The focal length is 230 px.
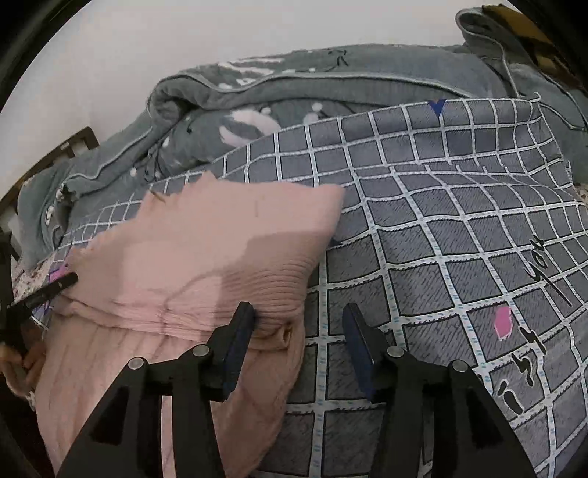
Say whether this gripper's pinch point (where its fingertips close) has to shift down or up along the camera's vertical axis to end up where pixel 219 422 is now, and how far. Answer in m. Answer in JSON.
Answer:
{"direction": "down", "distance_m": 0.047}

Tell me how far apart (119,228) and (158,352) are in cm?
26.2

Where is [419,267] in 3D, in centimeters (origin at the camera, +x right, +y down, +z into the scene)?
(7.8, 1.1, 13.1)

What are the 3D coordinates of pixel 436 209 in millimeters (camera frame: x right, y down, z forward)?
(116, -34, 162)

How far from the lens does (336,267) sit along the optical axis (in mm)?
156

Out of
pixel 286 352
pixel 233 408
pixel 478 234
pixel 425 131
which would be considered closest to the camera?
pixel 233 408

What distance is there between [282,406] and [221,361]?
0.154 ft

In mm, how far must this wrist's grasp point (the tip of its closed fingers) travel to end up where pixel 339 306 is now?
24

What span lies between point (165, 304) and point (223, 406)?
0.283ft

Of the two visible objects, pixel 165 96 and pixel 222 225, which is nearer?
pixel 222 225

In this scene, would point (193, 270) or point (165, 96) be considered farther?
point (165, 96)

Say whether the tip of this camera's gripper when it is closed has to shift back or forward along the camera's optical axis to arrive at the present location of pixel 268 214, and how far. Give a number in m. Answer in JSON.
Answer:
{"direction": "forward", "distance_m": 0.069}

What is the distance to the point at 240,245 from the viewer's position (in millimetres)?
167

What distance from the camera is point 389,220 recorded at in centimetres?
16.7

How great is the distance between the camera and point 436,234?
5.74 inches

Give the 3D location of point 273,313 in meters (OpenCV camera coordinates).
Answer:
(-0.013, 0.032, 0.114)

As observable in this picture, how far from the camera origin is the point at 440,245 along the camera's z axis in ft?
0.454

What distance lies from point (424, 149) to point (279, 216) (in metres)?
0.196

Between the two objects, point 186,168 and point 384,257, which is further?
point 186,168

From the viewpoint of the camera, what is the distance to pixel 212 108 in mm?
308

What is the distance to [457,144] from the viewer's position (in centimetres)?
20.6

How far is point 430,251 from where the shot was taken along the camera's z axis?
0.137 metres

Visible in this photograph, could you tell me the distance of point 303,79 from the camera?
0.262m

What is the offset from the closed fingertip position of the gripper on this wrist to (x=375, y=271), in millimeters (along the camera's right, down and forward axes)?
(48, -23, 10)

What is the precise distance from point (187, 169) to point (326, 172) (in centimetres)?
25.1

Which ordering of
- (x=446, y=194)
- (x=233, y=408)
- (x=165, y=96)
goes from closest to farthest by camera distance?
(x=233, y=408) → (x=446, y=194) → (x=165, y=96)

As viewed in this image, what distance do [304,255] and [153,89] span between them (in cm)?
46.1
